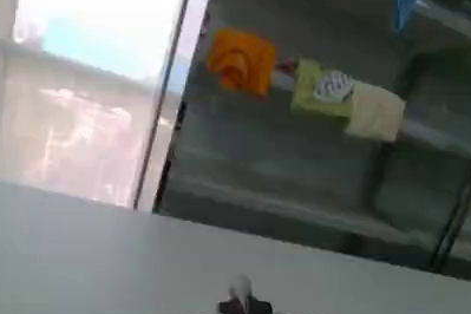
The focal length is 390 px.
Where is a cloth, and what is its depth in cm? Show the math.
Pixel: (243, 54)
Endpoints: (209, 53), (273, 70)
Span in the image = √((273 - 209)² + (70 - 53)²) = 66 px
Physical span ≈ 18.2 cm
Distance = focal length · physical span / span in the image = 390 · 18.2 / 66 = 107.5 cm
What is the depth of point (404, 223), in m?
1.464
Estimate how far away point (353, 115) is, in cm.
116.2
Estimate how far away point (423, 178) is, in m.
1.468
